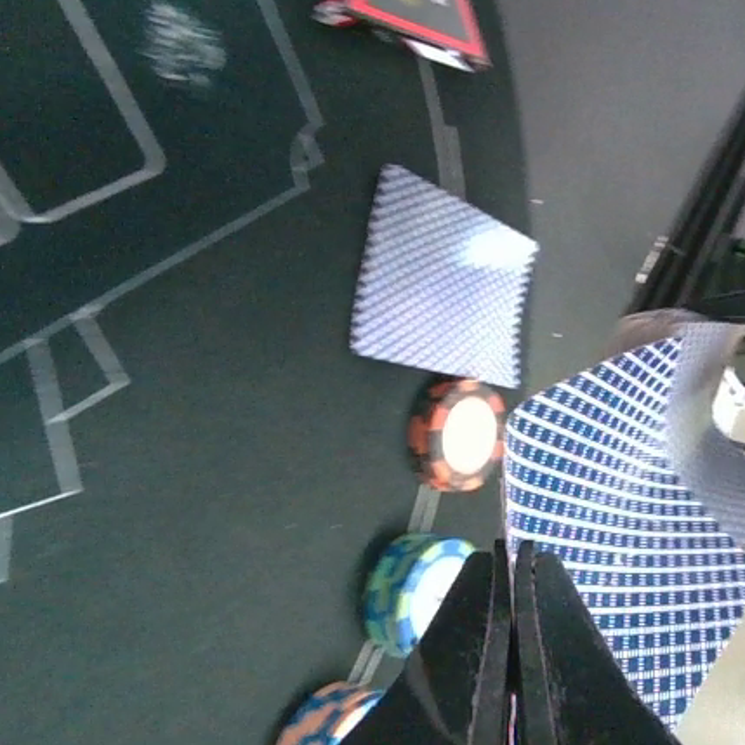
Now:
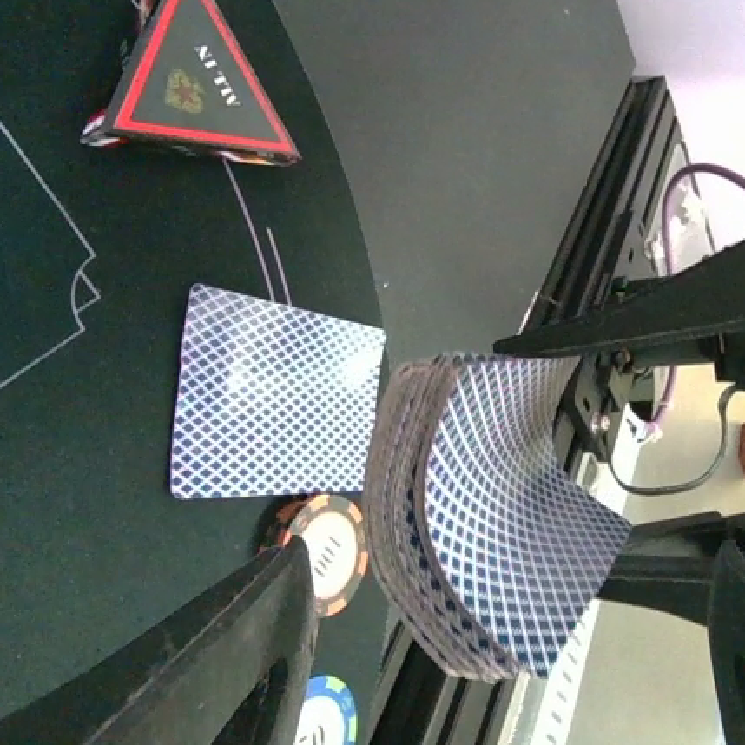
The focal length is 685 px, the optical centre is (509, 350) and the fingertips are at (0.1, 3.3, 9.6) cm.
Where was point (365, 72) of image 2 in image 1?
out of view
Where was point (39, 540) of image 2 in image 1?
[255, 363]
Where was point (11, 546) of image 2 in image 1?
[236, 361]
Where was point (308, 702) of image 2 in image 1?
[438, 559]
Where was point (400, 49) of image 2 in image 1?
out of view
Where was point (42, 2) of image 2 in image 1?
out of view
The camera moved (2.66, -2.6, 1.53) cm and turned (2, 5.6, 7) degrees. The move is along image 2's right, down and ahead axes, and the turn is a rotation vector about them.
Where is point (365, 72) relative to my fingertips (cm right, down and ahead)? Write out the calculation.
Match in image 1: out of view, so can't triangulate
Depth by eye ≈ 27.9 cm
Right of the camera = (x - centre x) × depth / focal length = (365 - 509) × 27.9 / 685 = -5.9 cm
Down from the camera = (y - centre y) × depth / focal length = (72 - 350) × 27.9 / 685 = -11.3 cm
From the fingertips = (right, down, depth) - fingertips = (-5.9, -11.3, 27.9) - (0.1, 3.3, 9.6) = (-6.0, -14.6, 18.3) cm
Between the fingers? no
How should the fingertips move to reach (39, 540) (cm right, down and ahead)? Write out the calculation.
Match in image 1: (255, 363)
Lens distortion: small
With the camera's turn undone = (255, 363) rotated by (-2, -5.6, -7) degrees = (180, 424)
Parallax in x = 180 - 39 = 141 px
Pixels from centre = 180 - 509 = -329 px
Depth = (focal length × move right - pixels from centre × move ahead) / parallax = (685 × 2.66 - (-329) × 1.53) / 141 = (1822.1 - (-503.37)) / 141 = 2325.47 / 141 = 16.5 cm
Right of the camera ≈ -11.5 cm
Down from the camera ≈ 4.7 cm
From the fingertips = (right, down, depth) - fingertips = (-11.5, 4.7, 16.5) - (0.1, 3.3, 9.6) = (-11.6, 1.4, 6.9) cm
Between the fingers? no
